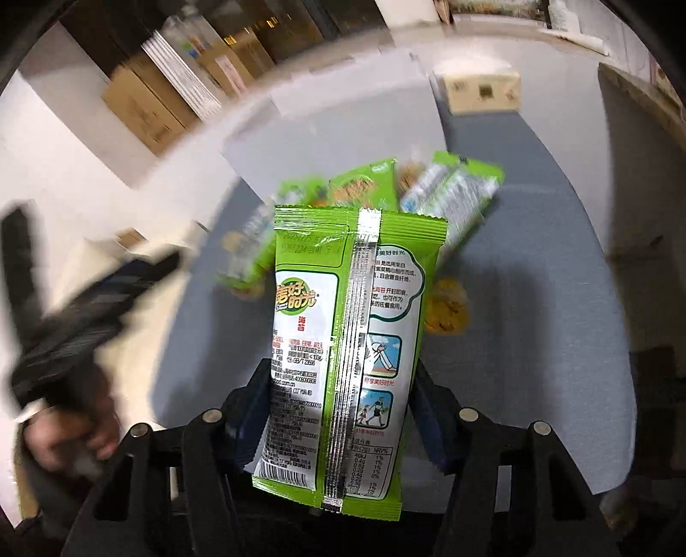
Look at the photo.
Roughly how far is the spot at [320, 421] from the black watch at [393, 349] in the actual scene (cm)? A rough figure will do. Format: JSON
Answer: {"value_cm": null}
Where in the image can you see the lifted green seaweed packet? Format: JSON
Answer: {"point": [343, 351]}
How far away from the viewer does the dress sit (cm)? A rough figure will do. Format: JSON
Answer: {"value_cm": null}
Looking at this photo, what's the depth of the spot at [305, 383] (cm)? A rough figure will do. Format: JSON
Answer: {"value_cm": 10}
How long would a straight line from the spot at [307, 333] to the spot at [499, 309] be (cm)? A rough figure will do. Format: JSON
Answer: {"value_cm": 17}
